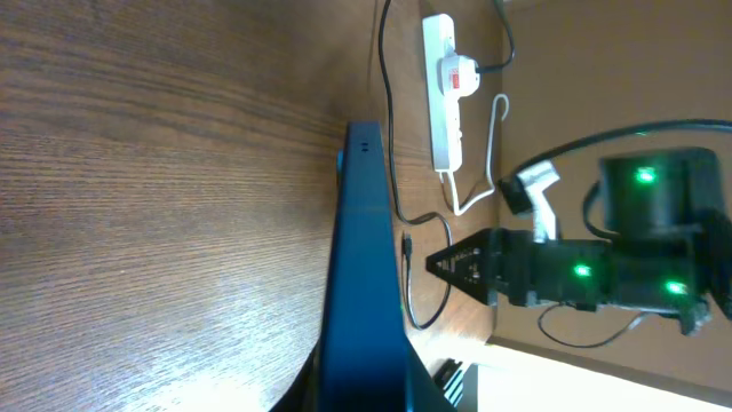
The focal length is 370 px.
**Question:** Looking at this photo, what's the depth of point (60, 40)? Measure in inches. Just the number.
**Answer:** 6.3

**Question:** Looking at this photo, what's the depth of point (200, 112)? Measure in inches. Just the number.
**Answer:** 8.6

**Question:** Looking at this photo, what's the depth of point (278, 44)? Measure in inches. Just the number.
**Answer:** 10.6

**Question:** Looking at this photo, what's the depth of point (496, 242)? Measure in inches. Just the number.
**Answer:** 12.8

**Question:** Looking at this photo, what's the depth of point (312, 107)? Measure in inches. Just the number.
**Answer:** 11.9

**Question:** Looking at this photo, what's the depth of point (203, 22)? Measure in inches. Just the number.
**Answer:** 8.5

